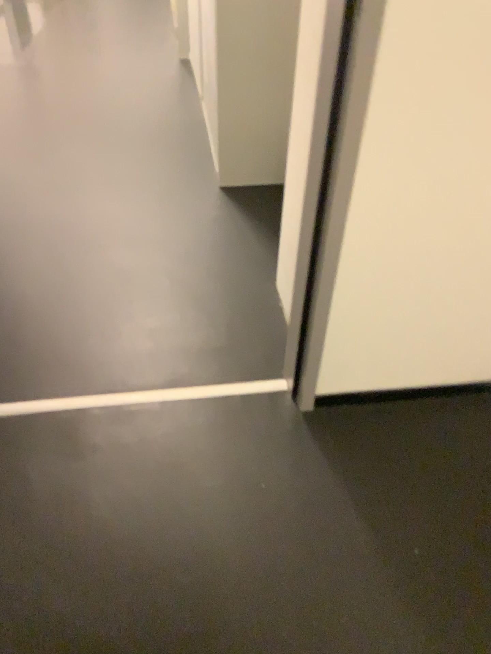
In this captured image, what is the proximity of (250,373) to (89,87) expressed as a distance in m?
2.74

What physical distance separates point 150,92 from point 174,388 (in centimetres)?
258

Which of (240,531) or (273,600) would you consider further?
(240,531)

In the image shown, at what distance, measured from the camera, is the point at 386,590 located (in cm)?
110

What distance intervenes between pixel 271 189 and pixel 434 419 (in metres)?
1.39

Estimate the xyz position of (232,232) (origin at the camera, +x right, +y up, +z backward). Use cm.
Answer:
(-5, 35, -214)

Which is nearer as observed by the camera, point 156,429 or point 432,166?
point 432,166

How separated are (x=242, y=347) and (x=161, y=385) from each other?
0.28m

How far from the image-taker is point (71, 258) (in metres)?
1.98

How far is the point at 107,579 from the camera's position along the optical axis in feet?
3.60

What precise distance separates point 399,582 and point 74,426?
85cm

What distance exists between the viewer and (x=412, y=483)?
1289 millimetres

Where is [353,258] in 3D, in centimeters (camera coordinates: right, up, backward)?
(23, 13, -115)

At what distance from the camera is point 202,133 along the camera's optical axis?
2.94 metres

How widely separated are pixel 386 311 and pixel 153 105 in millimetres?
2532

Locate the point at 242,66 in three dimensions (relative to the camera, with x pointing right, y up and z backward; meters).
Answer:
(-0.01, 1.00, -2.12)

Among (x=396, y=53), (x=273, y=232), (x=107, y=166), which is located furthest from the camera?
(x=107, y=166)

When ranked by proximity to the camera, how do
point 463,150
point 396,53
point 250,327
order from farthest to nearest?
point 250,327 → point 463,150 → point 396,53

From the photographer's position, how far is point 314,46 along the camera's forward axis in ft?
3.93

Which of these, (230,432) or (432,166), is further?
(230,432)

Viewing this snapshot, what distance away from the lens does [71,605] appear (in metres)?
1.06

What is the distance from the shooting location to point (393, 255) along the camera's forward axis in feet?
3.81

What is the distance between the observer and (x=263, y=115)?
2.26 m
